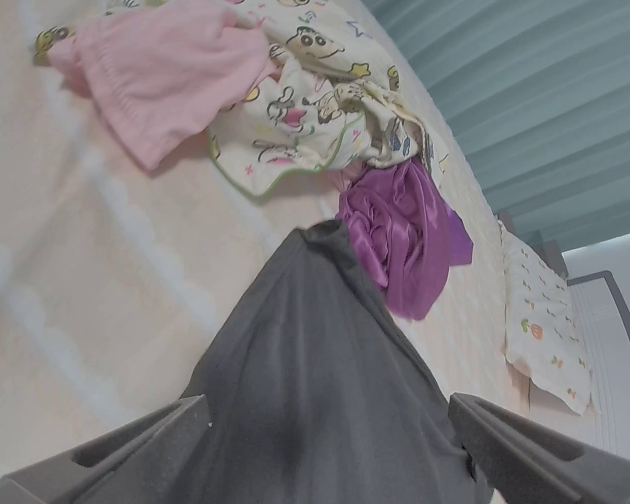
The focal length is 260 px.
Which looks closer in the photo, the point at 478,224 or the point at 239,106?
the point at 239,106

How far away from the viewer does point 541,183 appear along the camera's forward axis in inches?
41.86

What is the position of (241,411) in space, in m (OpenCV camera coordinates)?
(-0.046, 0.096, 0.140)

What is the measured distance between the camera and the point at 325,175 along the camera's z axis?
26.9 centimetres

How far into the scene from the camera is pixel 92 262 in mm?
119

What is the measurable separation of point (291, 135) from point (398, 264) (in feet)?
0.49

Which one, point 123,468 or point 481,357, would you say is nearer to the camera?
point 123,468

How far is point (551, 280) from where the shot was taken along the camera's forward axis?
2.696 ft

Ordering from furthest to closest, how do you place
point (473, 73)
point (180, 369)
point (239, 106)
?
point (473, 73) > point (239, 106) > point (180, 369)

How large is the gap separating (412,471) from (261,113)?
1.191ft

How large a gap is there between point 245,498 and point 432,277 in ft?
0.79

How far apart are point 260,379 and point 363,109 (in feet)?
0.74

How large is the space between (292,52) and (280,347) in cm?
24.4

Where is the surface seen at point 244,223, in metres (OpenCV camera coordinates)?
(-0.052, -0.021, 0.191)

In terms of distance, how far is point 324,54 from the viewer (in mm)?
209

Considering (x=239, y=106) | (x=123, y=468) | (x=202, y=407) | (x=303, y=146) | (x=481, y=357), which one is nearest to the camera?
(x=123, y=468)

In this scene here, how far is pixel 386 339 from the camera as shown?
0.811 feet

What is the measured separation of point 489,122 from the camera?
42.23 inches

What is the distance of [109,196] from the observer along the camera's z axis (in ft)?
0.43

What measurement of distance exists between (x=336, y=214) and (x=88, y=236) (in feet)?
0.69

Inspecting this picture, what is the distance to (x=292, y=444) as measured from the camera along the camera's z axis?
15.1 centimetres

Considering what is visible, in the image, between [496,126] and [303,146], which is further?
[496,126]

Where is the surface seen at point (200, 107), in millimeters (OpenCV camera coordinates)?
(-74, -94, 151)
